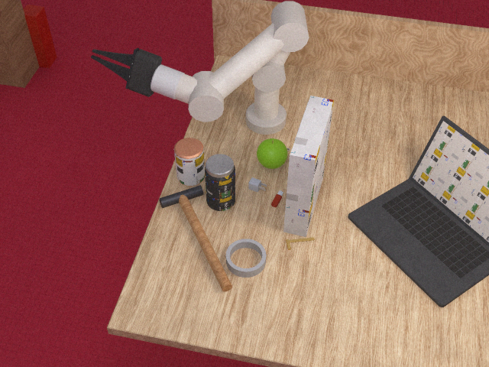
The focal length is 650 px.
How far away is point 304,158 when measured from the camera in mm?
1388

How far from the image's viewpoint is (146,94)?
1650 millimetres

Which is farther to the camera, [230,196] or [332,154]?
[332,154]

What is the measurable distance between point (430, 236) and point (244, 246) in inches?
17.71

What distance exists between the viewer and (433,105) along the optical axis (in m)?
1.909

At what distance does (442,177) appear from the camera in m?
1.615

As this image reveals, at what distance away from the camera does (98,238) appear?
7.833 ft

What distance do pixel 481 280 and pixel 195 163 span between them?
734mm

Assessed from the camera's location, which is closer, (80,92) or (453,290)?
(453,290)

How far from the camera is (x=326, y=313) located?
1.441m

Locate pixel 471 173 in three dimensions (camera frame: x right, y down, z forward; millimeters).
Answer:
(540, -23, 1552)

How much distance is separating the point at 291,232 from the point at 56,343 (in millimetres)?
975

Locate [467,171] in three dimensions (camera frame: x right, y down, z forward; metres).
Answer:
(0.533, -0.028, 1.559)

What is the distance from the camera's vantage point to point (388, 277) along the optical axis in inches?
59.30

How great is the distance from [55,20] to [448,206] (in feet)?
7.915

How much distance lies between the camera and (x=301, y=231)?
1570 mm

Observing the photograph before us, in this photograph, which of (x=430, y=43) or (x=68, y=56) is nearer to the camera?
(x=430, y=43)

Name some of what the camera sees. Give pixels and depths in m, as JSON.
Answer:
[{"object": "hammer", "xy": [199, 231], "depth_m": 1.561}, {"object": "can", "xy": [189, 161], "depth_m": 1.619}]
